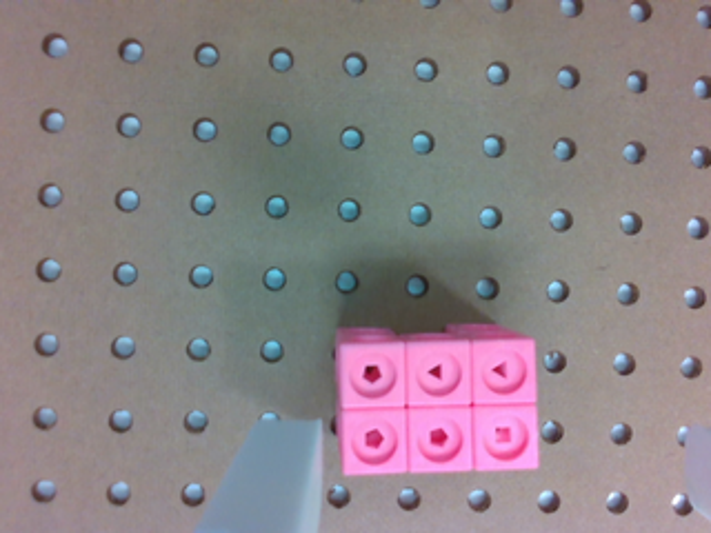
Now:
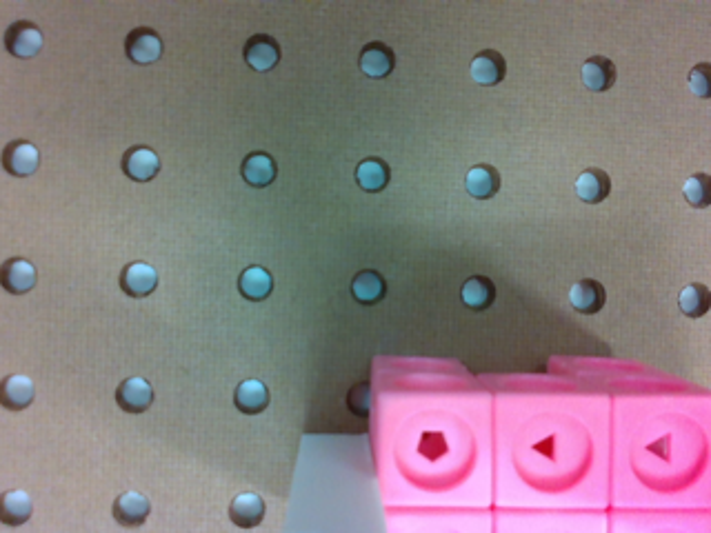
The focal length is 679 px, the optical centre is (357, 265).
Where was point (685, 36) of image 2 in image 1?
[551, 121]
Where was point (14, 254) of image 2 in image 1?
[123, 260]
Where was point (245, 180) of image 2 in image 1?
[268, 214]
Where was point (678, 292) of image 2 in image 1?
[547, 285]
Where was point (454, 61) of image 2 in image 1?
[401, 138]
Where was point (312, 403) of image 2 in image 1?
[310, 356]
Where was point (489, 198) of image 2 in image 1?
[424, 226]
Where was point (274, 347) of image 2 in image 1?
[286, 320]
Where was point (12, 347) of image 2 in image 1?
[121, 319]
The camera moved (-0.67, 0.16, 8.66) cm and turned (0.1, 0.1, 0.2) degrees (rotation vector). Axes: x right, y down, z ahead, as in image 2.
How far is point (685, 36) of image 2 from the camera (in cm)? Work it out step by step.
Same point in image 1: (551, 121)
Lens distortion: small
With the camera's turn undone = (551, 121) rotated by (-0.1, -0.1, -0.2) degrees = (549, 122)
Shift in x = 549 - 685 = -136 px
Pixels from centre = 549 - 357 = 192 px
Depth = (focal length × move right - pixels from centre × move ahead) / shift = (679 × (-0.67) - 192 × 8.66) / (-136) = (-454.93 - 1662.72) / (-136) = -2117.65 / (-136) = 15.6 cm
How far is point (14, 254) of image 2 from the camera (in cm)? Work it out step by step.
Same point in image 1: (123, 260)
Lens distortion: small
With the camera's turn undone = (123, 260) rotated by (-0.1, -0.1, -0.2) degrees = (122, 262)
Shift in x = 122 - 14 = 108 px
Pixels from centre = 122 - 357 = -235 px
Depth = (focal length × move right - pixels from centre × move ahead) / shift = (679 × (-0.67) - (-235) × 8.66) / 108 = (-454.93 - (-2035.1)) / 108 = 1580.17 / 108 = 14.6 cm
